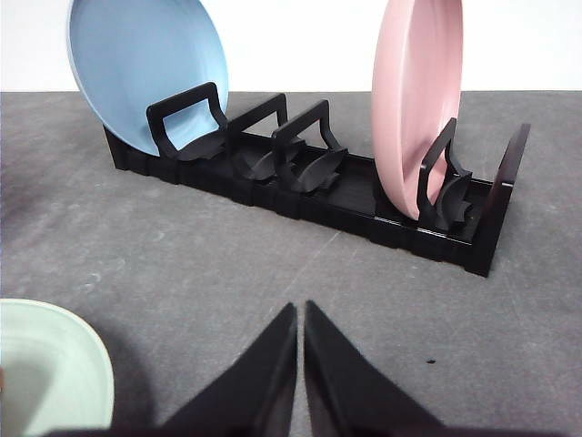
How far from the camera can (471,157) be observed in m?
0.476

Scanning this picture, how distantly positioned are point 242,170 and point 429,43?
204 mm

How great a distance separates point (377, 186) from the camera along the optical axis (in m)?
0.325

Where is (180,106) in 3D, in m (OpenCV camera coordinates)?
(-0.128, -0.120, 0.444)

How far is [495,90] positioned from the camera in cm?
67.9

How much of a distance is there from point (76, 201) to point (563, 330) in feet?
1.397

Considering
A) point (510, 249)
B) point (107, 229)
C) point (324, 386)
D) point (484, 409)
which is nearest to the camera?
point (324, 386)

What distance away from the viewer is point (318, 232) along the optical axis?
360 mm

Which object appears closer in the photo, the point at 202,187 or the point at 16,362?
the point at 16,362

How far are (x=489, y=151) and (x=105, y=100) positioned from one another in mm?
424

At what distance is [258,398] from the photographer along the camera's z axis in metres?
0.074

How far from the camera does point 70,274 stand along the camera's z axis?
0.320 m

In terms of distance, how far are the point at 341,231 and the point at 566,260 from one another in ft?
0.581

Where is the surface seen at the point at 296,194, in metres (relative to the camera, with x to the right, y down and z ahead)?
(-0.002, -0.021, 0.369)

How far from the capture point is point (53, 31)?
68.0 centimetres

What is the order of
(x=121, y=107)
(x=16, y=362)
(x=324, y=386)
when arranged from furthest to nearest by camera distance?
(x=121, y=107) → (x=16, y=362) → (x=324, y=386)

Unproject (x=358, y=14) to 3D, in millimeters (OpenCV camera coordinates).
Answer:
(92, -311, 634)

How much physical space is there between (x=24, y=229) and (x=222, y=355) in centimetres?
24.3

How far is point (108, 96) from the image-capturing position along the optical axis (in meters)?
0.405

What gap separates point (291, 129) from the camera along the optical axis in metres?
0.371

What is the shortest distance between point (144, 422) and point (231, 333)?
0.070m

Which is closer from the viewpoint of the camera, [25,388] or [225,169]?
[25,388]

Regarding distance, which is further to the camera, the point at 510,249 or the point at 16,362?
the point at 510,249
